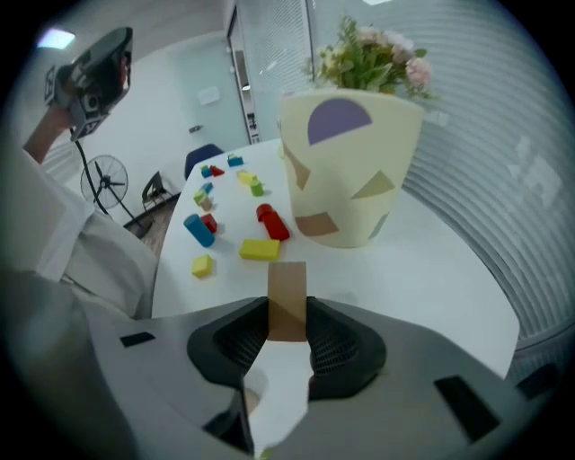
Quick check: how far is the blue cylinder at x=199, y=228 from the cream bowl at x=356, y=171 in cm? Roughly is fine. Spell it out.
twenty-four centimetres
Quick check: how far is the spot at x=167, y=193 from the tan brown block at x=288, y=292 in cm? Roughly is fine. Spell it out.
three hundred nine centimetres
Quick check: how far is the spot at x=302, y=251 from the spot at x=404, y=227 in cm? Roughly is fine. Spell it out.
twenty centimetres
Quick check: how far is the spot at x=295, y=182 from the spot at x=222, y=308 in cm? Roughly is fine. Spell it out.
sixteen centimetres
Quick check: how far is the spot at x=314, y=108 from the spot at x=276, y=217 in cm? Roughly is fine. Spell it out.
eighteen centimetres
